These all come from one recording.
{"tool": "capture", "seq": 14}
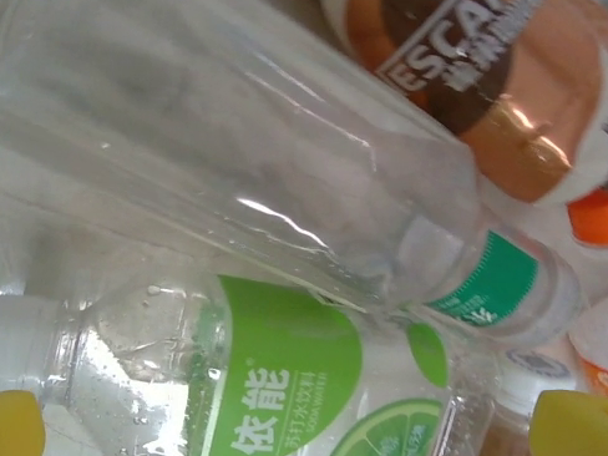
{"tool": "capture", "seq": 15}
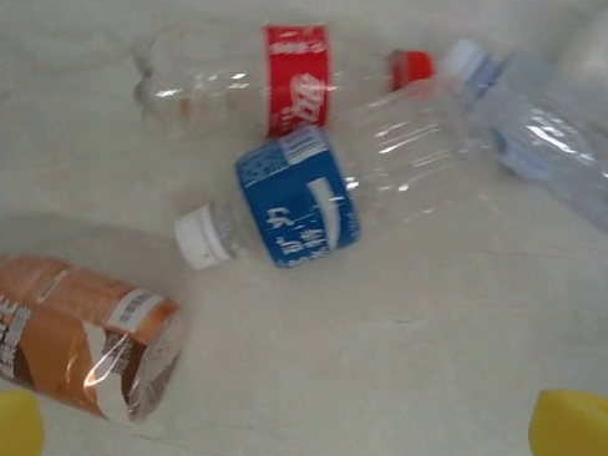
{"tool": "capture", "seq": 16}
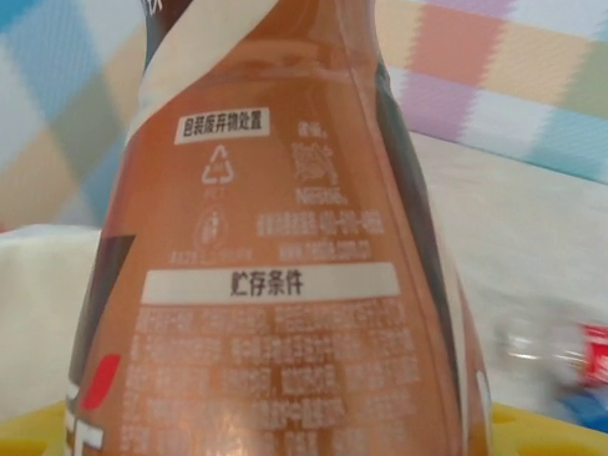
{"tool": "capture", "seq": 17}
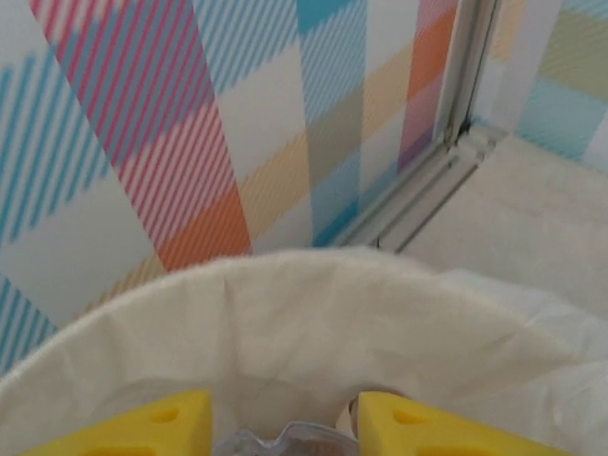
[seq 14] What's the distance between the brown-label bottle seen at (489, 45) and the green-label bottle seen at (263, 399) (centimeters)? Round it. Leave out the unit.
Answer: 12
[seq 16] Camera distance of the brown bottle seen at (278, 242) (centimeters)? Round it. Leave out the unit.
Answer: 6
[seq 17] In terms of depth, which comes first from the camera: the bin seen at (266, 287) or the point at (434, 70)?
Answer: bin seen at (266, 287)
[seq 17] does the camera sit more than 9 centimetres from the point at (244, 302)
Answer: yes
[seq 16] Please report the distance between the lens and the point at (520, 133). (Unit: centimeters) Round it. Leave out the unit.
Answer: 62
